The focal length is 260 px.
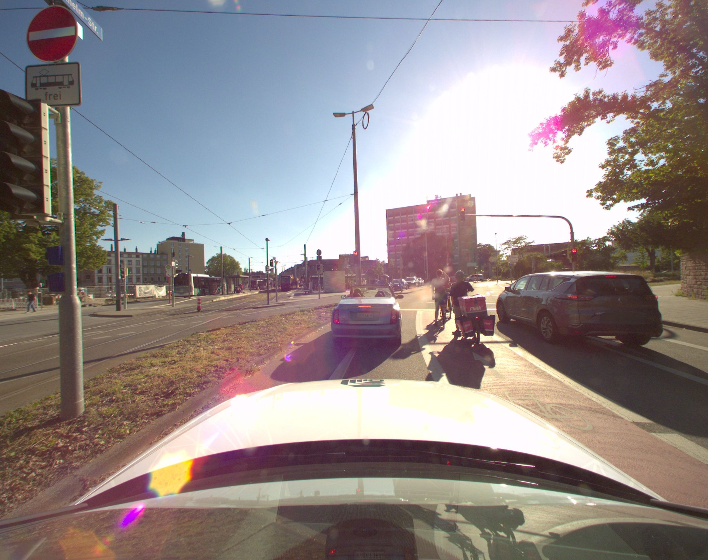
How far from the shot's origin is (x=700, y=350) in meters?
5.26

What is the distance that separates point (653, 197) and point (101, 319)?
93.0 ft

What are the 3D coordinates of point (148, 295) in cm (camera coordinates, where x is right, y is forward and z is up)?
(-2847, 3587, -226)

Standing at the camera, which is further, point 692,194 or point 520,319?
point 692,194

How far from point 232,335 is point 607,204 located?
15414 mm

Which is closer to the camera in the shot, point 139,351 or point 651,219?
point 139,351

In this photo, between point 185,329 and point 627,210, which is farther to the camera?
point 627,210

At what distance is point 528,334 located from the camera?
708cm

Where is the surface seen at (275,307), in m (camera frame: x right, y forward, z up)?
(-5.32, 16.91, -1.85)

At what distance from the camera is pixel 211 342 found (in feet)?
20.7

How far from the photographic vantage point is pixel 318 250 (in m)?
24.9

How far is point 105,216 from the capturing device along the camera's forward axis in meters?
45.8

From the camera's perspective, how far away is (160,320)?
12.9 m

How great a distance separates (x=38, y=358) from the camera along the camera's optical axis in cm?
607

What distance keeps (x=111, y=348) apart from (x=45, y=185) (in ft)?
20.0

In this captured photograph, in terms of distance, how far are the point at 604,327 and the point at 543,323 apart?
117cm

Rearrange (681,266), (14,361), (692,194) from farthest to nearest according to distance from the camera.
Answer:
(681,266), (692,194), (14,361)

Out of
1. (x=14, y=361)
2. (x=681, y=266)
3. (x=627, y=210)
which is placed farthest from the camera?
(x=681, y=266)

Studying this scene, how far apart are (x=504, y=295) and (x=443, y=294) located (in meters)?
2.17

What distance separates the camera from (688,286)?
570 inches

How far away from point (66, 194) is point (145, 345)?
562 centimetres

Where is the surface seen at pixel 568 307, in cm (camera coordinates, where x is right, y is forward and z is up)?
(441, 558, -60)

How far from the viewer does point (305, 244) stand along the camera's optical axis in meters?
39.3
